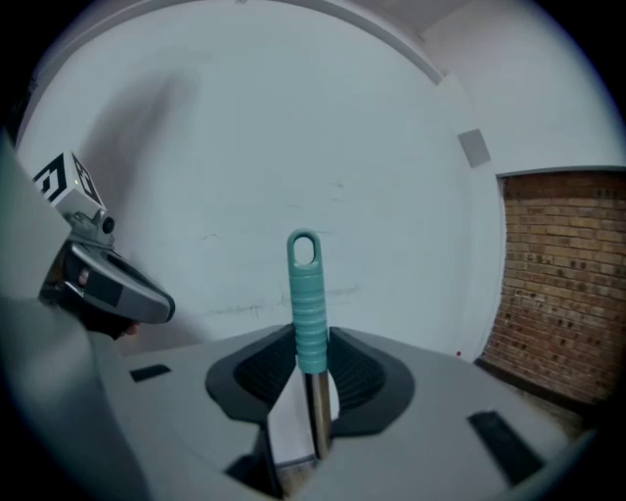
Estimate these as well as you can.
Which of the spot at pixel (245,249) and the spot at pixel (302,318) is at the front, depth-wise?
The spot at pixel (302,318).
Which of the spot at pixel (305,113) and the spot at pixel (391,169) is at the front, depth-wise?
The spot at pixel (305,113).
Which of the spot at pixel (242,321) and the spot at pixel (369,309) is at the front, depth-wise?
The spot at pixel (242,321).
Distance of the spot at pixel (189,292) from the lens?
18.9 cm.
